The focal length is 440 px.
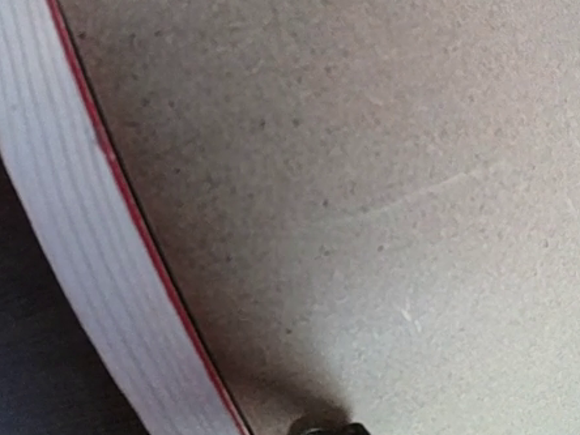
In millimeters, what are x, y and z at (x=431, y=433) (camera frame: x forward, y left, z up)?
(120, -45, -66)

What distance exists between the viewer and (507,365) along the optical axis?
4.82 inches

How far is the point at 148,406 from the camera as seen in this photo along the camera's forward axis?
0.269 feet

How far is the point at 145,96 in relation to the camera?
0.266 ft

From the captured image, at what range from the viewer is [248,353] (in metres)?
0.098

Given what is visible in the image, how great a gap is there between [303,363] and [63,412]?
60 mm

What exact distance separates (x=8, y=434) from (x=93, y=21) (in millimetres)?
100

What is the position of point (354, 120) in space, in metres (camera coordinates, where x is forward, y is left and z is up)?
(0.093, -0.014, 0.021)

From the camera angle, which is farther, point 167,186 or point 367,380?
point 367,380

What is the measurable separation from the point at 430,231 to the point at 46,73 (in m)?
0.091

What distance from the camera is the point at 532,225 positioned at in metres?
0.113

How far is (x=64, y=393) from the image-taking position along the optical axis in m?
0.088

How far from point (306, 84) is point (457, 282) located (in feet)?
0.210

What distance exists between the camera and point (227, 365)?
0.320 ft

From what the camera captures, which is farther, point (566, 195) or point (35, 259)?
point (566, 195)

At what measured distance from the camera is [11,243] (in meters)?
0.078

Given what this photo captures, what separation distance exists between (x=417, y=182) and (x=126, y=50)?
70 mm

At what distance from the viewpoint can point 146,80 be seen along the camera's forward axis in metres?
0.081

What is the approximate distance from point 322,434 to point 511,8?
12.5cm

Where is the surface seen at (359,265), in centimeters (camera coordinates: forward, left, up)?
(10.1, -1.6, -1.1)

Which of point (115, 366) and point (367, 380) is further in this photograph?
point (367, 380)
